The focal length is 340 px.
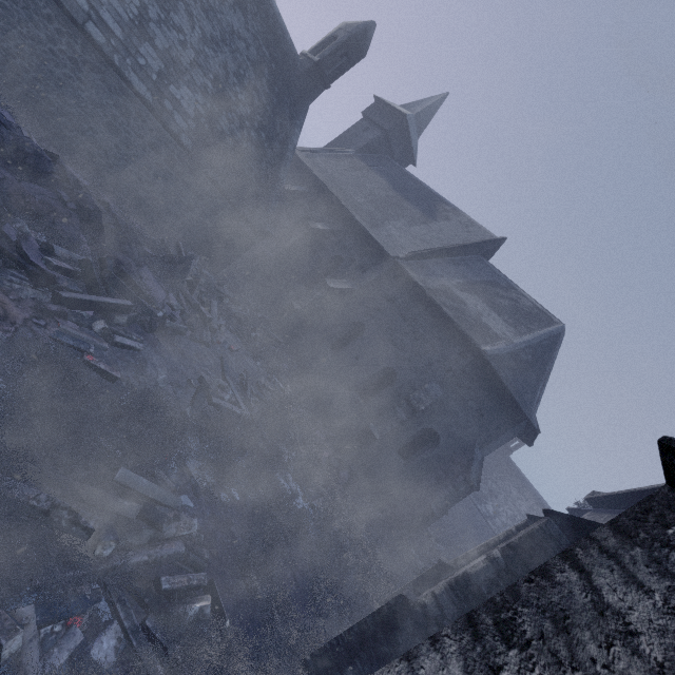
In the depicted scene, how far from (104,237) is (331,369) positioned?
10.0 meters

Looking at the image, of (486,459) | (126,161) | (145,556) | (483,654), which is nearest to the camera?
(483,654)

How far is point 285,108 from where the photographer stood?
50.9 ft

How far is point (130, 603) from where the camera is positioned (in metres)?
4.02

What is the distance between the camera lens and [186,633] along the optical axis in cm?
418

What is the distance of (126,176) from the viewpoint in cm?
1101

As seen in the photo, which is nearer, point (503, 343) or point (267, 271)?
point (503, 343)

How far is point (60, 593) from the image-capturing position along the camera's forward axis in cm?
330

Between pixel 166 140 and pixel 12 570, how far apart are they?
11710mm

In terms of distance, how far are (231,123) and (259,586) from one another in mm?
14337

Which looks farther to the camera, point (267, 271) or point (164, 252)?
point (267, 271)

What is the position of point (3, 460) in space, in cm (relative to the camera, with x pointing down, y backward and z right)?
(129, -355, -351)

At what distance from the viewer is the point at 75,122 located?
376 inches

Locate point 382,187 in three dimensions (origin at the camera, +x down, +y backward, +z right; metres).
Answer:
(-9.75, -21.89, 2.91)

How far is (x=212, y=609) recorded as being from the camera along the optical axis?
475cm

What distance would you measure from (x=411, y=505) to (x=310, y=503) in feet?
19.0

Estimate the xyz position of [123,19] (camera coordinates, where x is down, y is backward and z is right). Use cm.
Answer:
(-856, -909, -575)

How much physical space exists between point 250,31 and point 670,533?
1812cm

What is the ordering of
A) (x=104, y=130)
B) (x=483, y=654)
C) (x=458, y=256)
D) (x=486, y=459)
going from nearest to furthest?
(x=483, y=654) → (x=104, y=130) → (x=458, y=256) → (x=486, y=459)

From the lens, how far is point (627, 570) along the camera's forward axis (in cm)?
102

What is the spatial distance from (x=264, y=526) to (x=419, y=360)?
9.13 meters

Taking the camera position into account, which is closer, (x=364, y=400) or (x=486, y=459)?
(x=364, y=400)

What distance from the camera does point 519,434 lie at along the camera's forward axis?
626 inches
